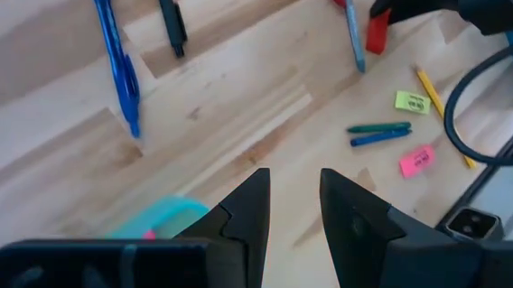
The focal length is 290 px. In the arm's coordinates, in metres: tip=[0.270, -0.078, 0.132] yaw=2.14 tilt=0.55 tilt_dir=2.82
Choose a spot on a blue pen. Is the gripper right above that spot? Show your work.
Blue pen: at (123, 70)
Going straight down, the gripper lands at: (209, 154)
Error right in the image ≈ -0.063 m
Error up in the image ≈ 0.063 m
Image right, in the arm's axes = (cos(yaw), sin(yaw)) = (cos(2.14), sin(2.14)) = (-0.539, 0.842)
Image up, in the arm's axes = (-sin(yaw), cos(yaw)) = (-0.842, -0.539)
Move = error right * image right + error up * image up = -0.063 * (-0.539, 0.842) + 0.063 * (-0.842, -0.539) = (-0.019, -0.087) m
New position = tip + move = (0.270, -0.078) + (-0.019, -0.087) = (0.251, -0.165) m
Distance to move = sqrt((-0.019)^2 + (-0.087)^2) = 0.089 m
Lined up (within 0.02 m)? 0.089 >= 0.02, so no
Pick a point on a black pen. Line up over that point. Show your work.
Black pen: at (169, 6)
Going straight down, the gripper lands at: (209, 154)
Error right in the image ≈ -0.032 m
Error up in the image ≈ 0.114 m
Image right, in the arm's axes = (cos(yaw), sin(yaw)) = (cos(2.14), sin(2.14)) = (-0.539, 0.842)
Image up, in the arm's axes = (-sin(yaw), cos(yaw)) = (-0.842, -0.539)
Move = error right * image right + error up * image up = -0.032 * (-0.539, 0.842) + 0.114 * (-0.842, -0.539) = (-0.079, -0.088) m
New position = tip + move = (0.270, -0.078) + (-0.079, -0.088) = (0.191, -0.166) m
Distance to move = sqrt((-0.079)^2 + (-0.088)^2) = 0.118 m
Lined up to begin with (within 0.02 m)? 0.118 >= 0.02, so no
